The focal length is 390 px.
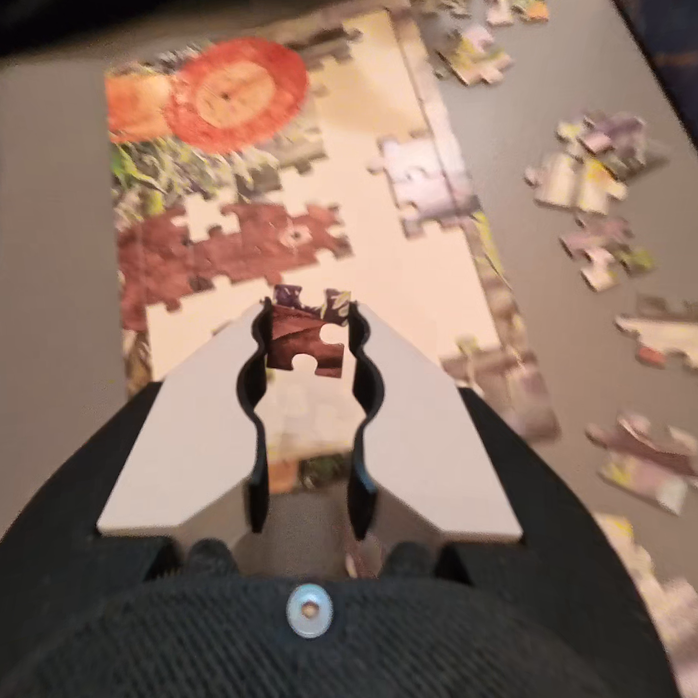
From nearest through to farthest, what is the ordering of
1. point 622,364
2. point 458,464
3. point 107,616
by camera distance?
1. point 107,616
2. point 458,464
3. point 622,364

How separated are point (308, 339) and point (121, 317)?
0.484 ft

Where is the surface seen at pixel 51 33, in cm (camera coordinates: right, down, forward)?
(-22.7, -24.0, 27.1)

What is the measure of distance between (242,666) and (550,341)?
202 millimetres

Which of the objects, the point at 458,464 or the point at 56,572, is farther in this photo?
the point at 458,464

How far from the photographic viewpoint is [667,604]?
18.1 cm

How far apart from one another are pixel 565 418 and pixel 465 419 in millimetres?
138

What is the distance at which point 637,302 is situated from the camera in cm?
21.1

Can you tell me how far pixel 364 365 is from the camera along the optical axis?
10.4 cm

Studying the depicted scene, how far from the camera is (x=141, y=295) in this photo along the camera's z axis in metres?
0.225

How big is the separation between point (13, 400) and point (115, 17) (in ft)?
0.941

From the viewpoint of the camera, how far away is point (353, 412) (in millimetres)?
204

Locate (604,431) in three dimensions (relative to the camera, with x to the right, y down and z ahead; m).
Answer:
(0.118, 0.038, 0.198)

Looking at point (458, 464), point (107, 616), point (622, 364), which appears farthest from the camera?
point (622, 364)

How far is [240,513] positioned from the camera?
0.069 meters

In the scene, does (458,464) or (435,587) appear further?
(458,464)

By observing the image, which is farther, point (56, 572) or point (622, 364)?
point (622, 364)

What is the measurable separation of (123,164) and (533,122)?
0.258 metres

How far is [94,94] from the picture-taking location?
0.262 meters

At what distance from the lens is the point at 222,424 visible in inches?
3.15

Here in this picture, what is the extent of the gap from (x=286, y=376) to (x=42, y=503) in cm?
14.9

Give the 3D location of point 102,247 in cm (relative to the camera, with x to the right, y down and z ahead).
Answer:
(-15.8, -6.5, 23.3)

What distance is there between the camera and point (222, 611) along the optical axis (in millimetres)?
49
